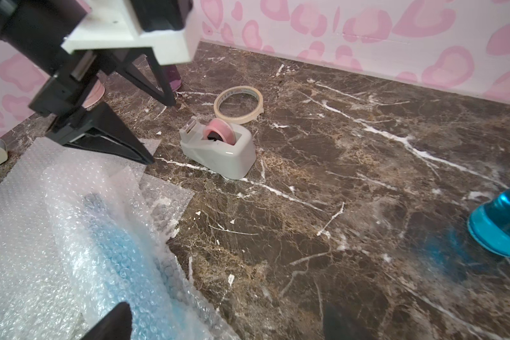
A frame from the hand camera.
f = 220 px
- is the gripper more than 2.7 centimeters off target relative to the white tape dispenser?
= no
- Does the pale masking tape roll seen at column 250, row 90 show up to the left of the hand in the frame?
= no
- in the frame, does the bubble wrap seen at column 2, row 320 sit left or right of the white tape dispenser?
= left
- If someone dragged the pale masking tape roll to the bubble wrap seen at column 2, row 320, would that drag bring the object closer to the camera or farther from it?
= closer
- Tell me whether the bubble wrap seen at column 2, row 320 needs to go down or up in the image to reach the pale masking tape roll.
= up
